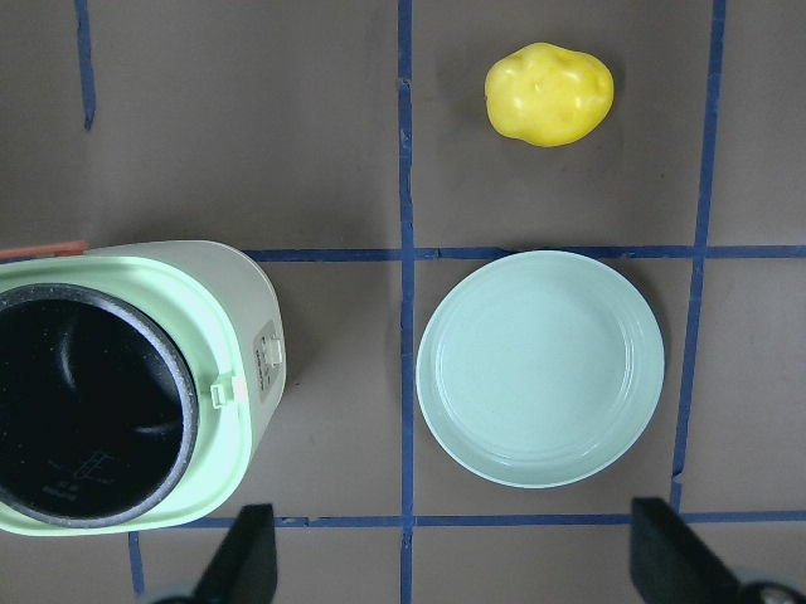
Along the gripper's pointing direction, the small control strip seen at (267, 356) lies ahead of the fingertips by 22.8cm.
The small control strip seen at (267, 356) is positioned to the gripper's left.
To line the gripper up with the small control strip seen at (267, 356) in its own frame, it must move 0.1cm up.
